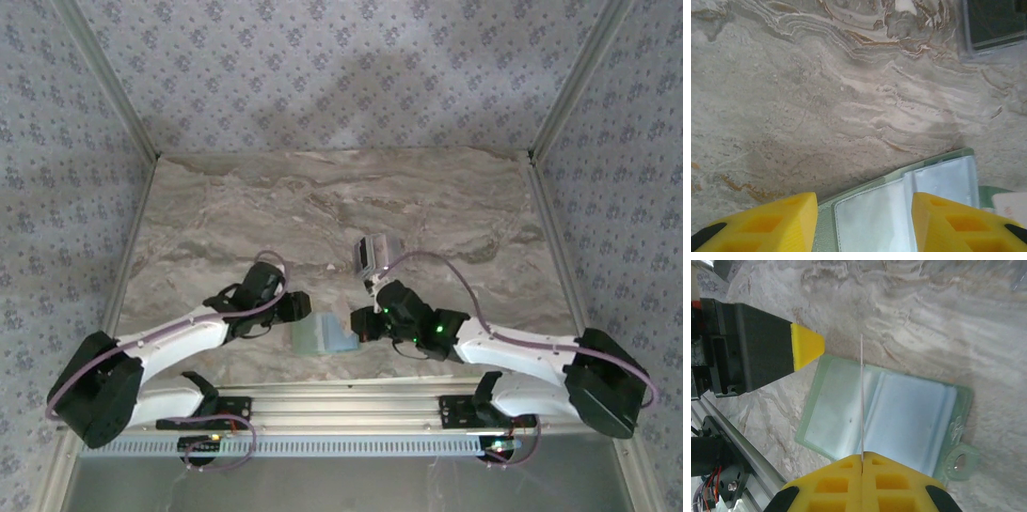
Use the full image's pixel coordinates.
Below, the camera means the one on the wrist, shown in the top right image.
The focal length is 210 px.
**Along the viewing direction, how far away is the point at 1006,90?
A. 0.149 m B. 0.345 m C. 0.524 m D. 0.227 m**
D

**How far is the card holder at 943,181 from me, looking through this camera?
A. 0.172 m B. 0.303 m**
A

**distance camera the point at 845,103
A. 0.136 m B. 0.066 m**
A

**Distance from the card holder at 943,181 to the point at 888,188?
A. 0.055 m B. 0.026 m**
A

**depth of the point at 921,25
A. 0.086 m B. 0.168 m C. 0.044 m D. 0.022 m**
B

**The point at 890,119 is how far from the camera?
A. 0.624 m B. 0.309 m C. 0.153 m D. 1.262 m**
C

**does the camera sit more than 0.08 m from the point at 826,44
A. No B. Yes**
B

